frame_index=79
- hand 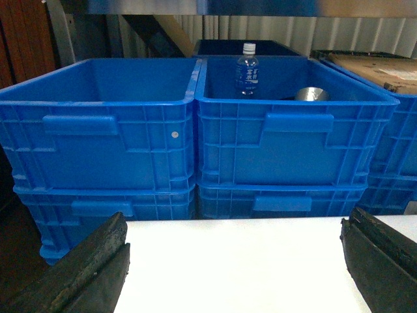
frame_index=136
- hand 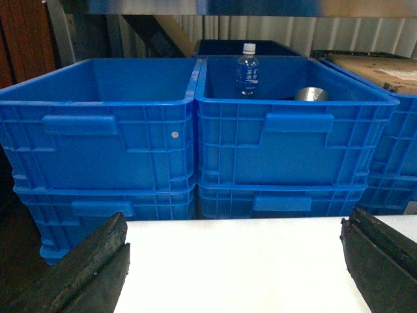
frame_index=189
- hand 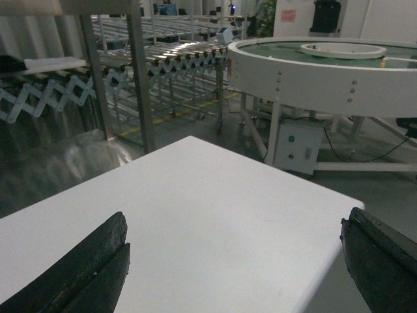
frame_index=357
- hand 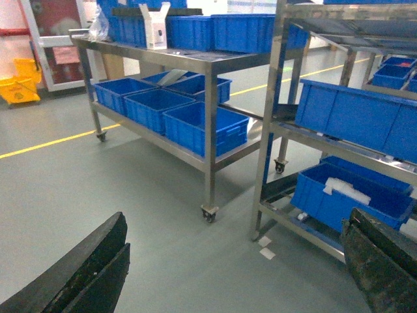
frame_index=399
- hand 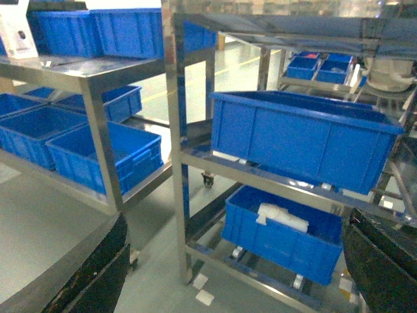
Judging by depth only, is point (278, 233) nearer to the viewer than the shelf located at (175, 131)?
No.

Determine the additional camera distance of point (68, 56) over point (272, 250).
0.206 meters.

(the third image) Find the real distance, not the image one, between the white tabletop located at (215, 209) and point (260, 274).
0.164 meters.

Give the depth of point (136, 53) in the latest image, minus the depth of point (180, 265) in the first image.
0.639 meters.

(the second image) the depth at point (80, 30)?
0.798 meters.

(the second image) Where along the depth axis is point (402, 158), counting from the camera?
0.483 meters.

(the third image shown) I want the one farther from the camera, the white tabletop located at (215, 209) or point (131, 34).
Point (131, 34).

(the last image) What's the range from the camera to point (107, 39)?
1.075 meters.

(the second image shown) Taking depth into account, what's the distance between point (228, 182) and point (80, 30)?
0.699 meters.

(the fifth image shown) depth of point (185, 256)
1.041 meters.

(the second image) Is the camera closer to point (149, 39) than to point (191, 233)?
No.

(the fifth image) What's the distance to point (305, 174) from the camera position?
0.677 meters.

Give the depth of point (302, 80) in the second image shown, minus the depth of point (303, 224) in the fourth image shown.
-0.361 meters.

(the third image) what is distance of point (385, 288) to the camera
0.082 meters.

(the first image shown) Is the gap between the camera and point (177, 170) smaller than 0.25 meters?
No.

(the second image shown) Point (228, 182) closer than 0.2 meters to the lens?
No.

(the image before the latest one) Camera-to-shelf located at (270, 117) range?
1.034 meters.

